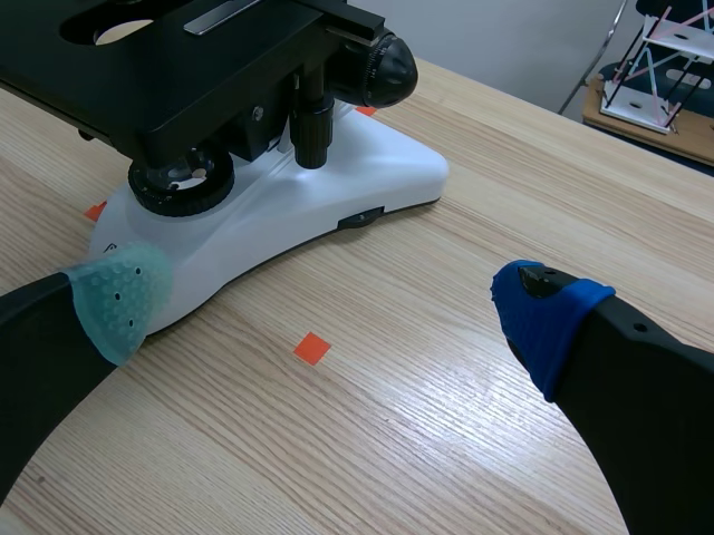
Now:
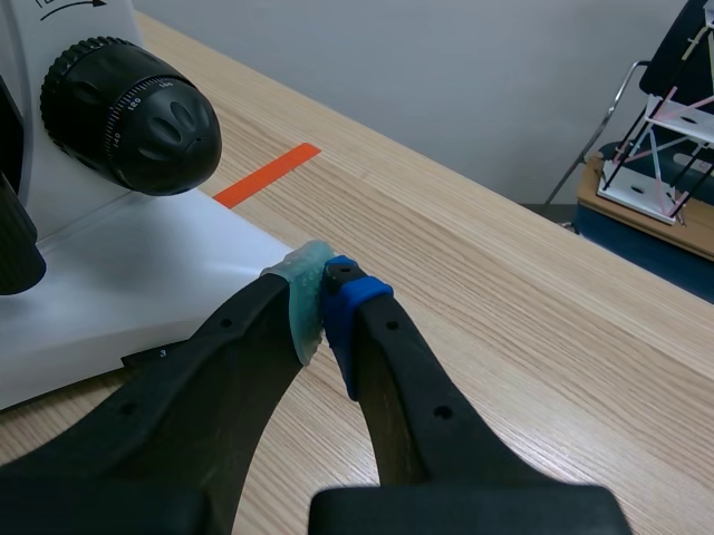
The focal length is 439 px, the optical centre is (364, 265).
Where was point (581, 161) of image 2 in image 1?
[583, 83]
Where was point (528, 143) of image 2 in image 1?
[531, 71]
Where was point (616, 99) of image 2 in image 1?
[615, 22]
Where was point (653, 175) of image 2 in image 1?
[649, 91]
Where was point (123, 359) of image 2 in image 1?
[339, 222]
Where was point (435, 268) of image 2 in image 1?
[508, 161]
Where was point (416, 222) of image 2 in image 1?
[488, 131]
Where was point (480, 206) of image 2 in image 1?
[530, 117]
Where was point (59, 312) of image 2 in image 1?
[316, 187]
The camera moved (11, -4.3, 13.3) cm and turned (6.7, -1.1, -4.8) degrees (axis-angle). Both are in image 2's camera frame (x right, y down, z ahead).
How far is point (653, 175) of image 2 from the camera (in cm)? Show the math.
Match in image 1: (649, 91)
Lens distortion: small
With the camera's turn undone = (649, 91) rotated by (-6.7, 1.1, 4.8) degrees = (662, 170)
Shift in x = 662 - 653 = 9 px, too small to triangulate
Depth by eye ≈ 92.3 cm
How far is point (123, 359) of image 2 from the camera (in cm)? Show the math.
Match in image 1: (339, 222)
Lens distortion: small
With the camera's turn undone = (339, 222) rotated by (-6.7, 1.1, 4.8) degrees = (349, 272)
Shift in x = 349 - 123 = 226 px
Pixels from centre = 349 - 364 = -15 px
Depth = (focal length · move right - pixels from centre · move ahead) / shift = (439 · 11 - (-15) · 13.3) / 226 = (4829 - (-199.5)) / 226 = 5028.5 / 226 = 22.2 cm
